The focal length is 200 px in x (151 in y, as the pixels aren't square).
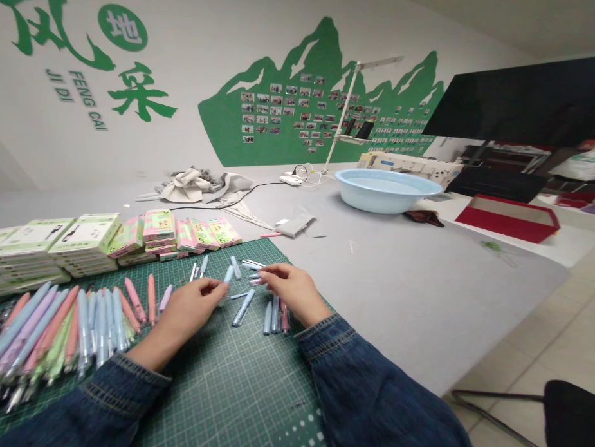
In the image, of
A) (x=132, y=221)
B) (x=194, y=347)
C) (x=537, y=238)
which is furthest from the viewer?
(x=537, y=238)

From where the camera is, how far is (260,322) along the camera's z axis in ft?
1.150

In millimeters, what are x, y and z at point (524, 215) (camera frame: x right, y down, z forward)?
(975, -44, 991)

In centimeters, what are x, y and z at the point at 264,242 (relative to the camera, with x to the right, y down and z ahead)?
(-10.0, 7.3, 58.1)

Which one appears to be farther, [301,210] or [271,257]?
[301,210]

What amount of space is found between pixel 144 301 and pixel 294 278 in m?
0.305

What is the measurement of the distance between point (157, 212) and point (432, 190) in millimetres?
1031

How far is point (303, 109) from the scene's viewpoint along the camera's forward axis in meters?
2.979

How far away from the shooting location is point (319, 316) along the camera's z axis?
27.5 cm

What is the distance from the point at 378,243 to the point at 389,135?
17.146 ft

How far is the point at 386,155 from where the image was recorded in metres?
1.343

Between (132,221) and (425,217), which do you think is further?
(425,217)

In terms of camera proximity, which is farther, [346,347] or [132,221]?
[132,221]

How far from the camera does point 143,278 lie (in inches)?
15.92

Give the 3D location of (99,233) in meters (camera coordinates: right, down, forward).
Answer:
(-0.433, 0.029, 0.385)

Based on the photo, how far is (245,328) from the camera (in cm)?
33.5

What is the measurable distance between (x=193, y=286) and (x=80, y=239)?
0.298m

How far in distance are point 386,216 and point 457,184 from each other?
6.559 feet

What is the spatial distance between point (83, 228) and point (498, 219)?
1.295 meters

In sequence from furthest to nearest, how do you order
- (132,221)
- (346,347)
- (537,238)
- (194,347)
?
1. (537,238)
2. (132,221)
3. (194,347)
4. (346,347)

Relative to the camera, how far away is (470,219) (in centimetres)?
86.7

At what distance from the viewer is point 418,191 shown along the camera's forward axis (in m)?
0.890

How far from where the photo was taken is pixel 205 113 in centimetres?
242.7
